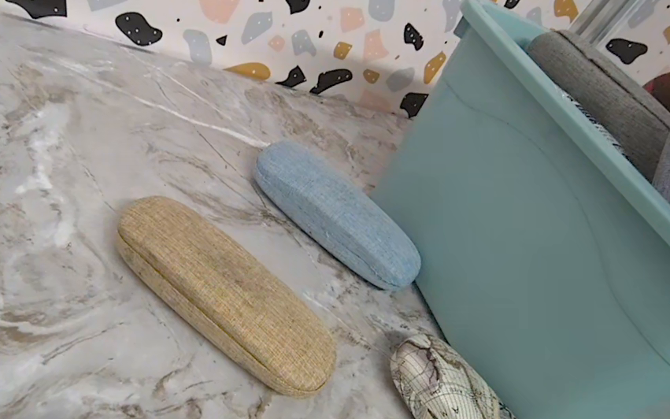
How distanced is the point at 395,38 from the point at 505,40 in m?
0.30

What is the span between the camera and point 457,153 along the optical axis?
450 millimetres

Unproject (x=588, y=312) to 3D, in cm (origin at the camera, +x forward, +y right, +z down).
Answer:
(35.5, 15.0, 6.2)

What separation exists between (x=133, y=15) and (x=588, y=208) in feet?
1.43

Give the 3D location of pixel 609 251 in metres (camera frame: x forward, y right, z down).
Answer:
(0.347, 0.155, 0.027)

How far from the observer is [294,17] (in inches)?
24.50

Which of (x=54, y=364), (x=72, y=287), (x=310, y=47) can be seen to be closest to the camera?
(x=54, y=364)

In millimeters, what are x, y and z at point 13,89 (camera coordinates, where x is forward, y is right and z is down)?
(376, -243, -85)

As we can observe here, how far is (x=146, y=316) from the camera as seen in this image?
0.30m

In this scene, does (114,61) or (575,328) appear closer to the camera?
(575,328)

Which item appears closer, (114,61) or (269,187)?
(269,187)

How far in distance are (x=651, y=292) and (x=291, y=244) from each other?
0.758 ft

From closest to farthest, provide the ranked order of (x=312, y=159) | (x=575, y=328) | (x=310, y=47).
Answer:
1. (x=575, y=328)
2. (x=312, y=159)
3. (x=310, y=47)

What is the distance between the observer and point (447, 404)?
1.129 ft

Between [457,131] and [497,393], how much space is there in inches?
7.43

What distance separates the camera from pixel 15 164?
12.89 inches

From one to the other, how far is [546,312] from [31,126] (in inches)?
14.79

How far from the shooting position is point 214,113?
0.51 meters

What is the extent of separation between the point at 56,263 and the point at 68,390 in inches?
3.19

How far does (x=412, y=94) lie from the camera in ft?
2.56

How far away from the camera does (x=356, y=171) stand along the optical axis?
57.0cm

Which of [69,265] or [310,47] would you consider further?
[310,47]

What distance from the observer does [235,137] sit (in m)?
0.49
